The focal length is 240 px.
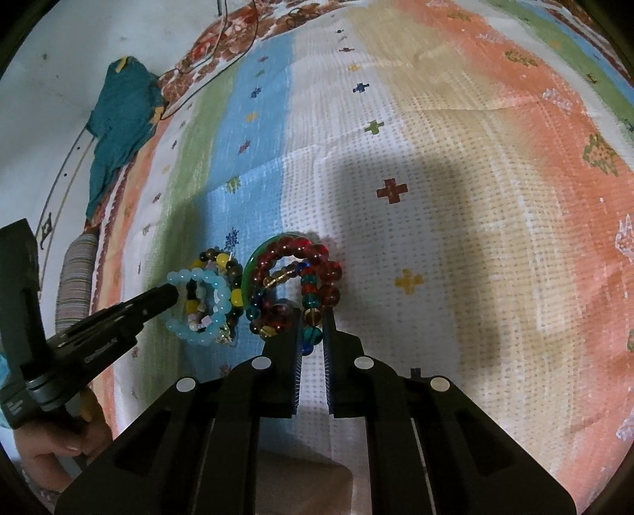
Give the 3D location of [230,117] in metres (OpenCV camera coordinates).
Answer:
(-0.122, -0.200, 0.287)

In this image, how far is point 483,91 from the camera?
0.425ft

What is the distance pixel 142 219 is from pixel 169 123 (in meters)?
0.29

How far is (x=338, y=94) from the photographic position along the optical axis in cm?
19.7

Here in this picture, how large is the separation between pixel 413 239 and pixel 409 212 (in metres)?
0.02

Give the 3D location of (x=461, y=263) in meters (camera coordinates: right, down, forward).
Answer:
(0.080, 0.002, 0.118)

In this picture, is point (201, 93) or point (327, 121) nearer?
point (327, 121)

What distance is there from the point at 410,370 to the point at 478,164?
13.2cm

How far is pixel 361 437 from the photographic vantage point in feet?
0.37

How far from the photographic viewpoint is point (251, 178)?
0.22m

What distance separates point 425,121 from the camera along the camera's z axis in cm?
14.6

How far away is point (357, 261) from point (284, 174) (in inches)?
4.03

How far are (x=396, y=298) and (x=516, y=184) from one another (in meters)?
0.11

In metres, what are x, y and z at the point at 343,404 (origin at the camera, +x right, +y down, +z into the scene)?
(0.008, 0.046, 0.067)

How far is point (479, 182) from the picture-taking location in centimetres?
12.1

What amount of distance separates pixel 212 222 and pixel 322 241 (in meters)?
0.13

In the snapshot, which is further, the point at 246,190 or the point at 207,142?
the point at 207,142

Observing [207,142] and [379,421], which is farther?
[207,142]

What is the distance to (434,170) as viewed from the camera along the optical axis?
0.14 m

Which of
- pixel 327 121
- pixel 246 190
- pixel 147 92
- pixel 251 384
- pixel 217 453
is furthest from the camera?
pixel 147 92

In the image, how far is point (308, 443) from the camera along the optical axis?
128mm

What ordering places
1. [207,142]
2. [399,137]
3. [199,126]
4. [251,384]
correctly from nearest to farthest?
[251,384]
[399,137]
[207,142]
[199,126]

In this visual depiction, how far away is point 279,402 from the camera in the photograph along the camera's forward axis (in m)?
0.07
